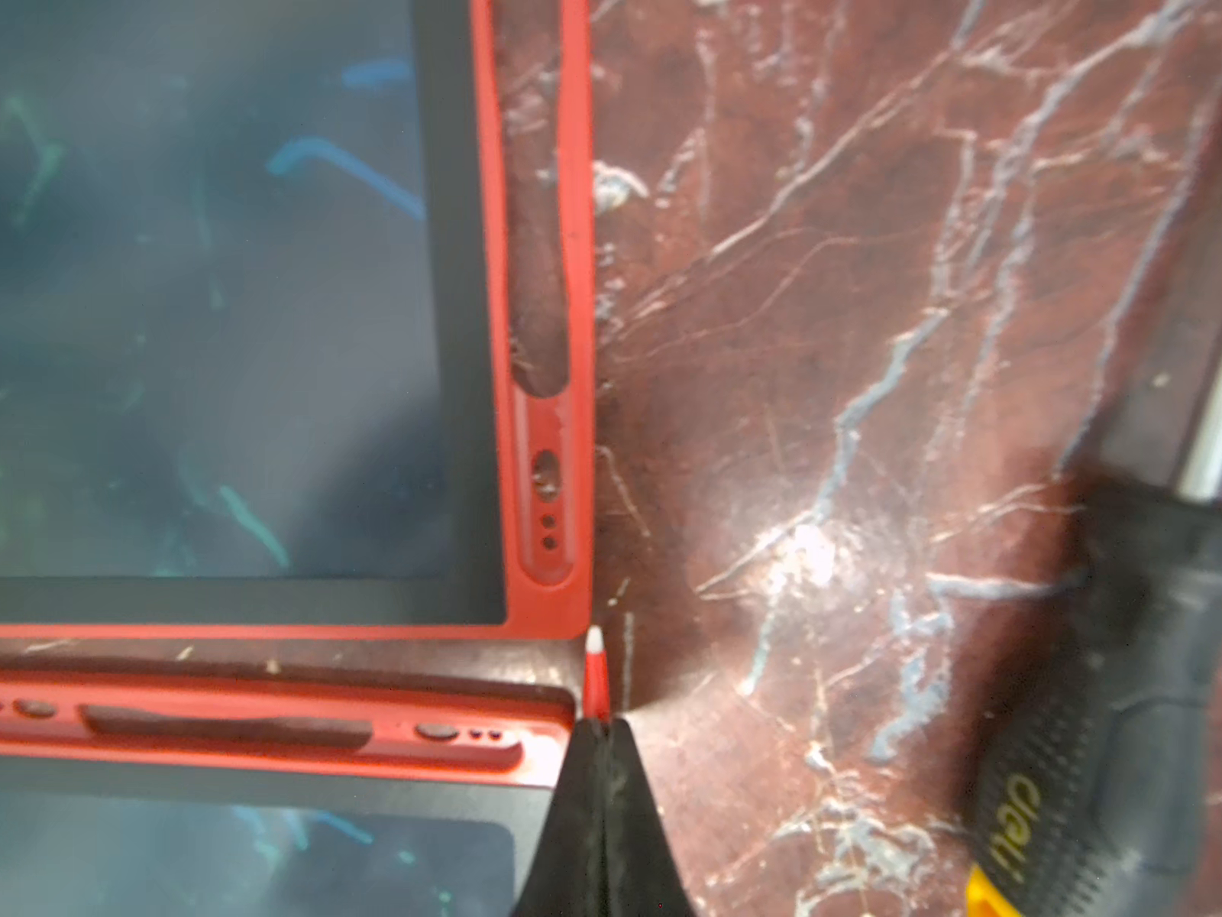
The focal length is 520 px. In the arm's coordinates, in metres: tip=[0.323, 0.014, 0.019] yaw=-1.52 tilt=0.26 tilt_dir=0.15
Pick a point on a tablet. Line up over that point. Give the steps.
Tablet: pixel (210, 425)
Spot straight below the gripper: (602, 711)
Offset right in the picture ≈ -0.067 m
Offset up in the picture ≈ 0.054 m
Picture right, in the arm's axes = (cos(yaw), sin(yaw)) = (cos(-1.52), sin(-1.52)) = (0.051, -0.999)
Picture up, in the arm's axes = (-sin(yaw), cos(yaw)) = (0.999, 0.051)
Move = offset right * picture right + offset up * picture up = -0.067 * (0.051, -0.999) + 0.054 * (0.999, 0.051) = (0.051, 0.070) m
Goal = tip + move = (0.323, 0.014) + (0.051, 0.070) = (0.374, 0.084) m
Length of the move = sqrt(0.051^2 + 0.070^2) = 0.087 m
Lined up to begin with (within 0.02 m)? 0.087 >= 0.02, so no
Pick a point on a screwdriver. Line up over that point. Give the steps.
Screwdriver: pixel (1091, 772)
Spot straight below the gripper: (602, 711)
Offset right in the picture ≈ 0.078 m
Offset up in the picture ≈ 0.006 m, ignoring height (the point only appears below the landing spot because of the viewpoint)
Picture right, in the arm's axes = (cos(yaw), sin(yaw)) = (cos(-1.52), sin(-1.52)) = (0.051, -0.999)
Picture up, in the arm's axes = (-sin(yaw), cos(yaw)) = (0.999, 0.051)
Move = offset right * picture right + offset up * picture up = 0.078 * (0.051, -0.999) + 0.006 * (0.999, 0.051) = (0.010, -0.078) m
Goal = tip + move = (0.323, 0.014) + (0.010, -0.078) = (0.333, -0.064) m
Length of the move = sqrt(0.010^2 + (-0.078)^2) = 0.079 m
Lined up to begin with (within 0.02 m)? 0.079 >= 0.02, so no
